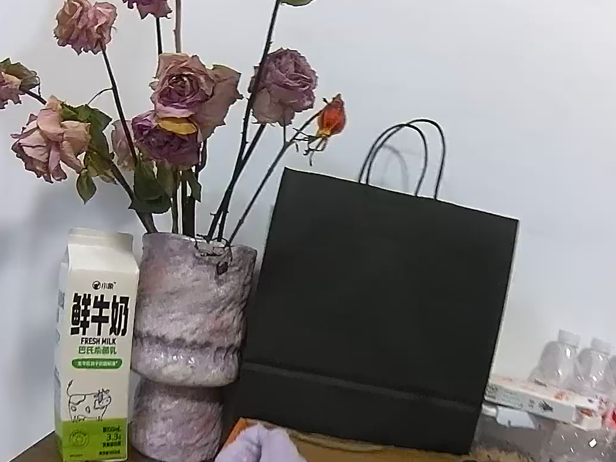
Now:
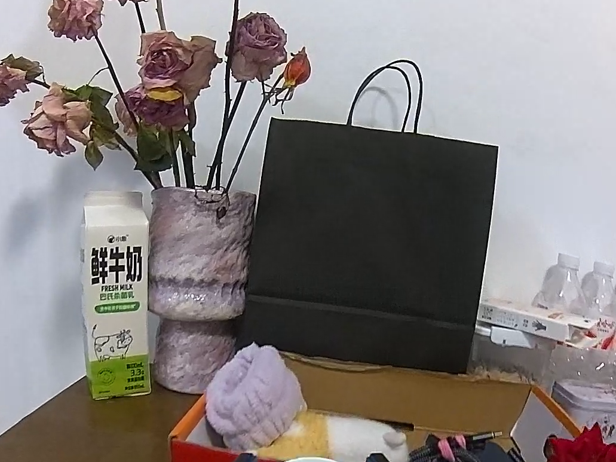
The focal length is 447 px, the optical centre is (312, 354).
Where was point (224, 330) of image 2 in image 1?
[211, 397]
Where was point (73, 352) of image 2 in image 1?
[38, 405]
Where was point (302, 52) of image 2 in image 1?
[337, 99]
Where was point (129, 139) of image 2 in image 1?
[126, 173]
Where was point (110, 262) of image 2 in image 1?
[93, 311]
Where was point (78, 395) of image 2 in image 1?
[46, 456]
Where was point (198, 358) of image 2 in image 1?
[182, 426]
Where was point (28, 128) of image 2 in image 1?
[19, 144]
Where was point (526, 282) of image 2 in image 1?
[523, 358]
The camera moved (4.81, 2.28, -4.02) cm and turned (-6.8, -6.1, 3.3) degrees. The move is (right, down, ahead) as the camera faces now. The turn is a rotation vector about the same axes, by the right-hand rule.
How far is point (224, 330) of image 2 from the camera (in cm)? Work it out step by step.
Same point in image 1: (211, 397)
Lens distortion: small
Without the rotation = (211, 397) rotated by (6.8, 6.1, -3.3) degrees = (261, 348)
Shift in x = 261 - 224 = 37 px
Pixels from centre = 261 - 312 = -51 px
Depth = (focal length · move right - pixels from centre · move ahead) / shift = (447 · 4.81 - (-51) · (-4.02)) / 37 = (2150.07 - 205.02) / 37 = 1945.05 / 37 = 52.6 cm
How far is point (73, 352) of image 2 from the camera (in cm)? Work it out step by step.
Same point in image 1: (38, 405)
Lens distortion: too large to triangulate
Depth ≈ 64.7 cm
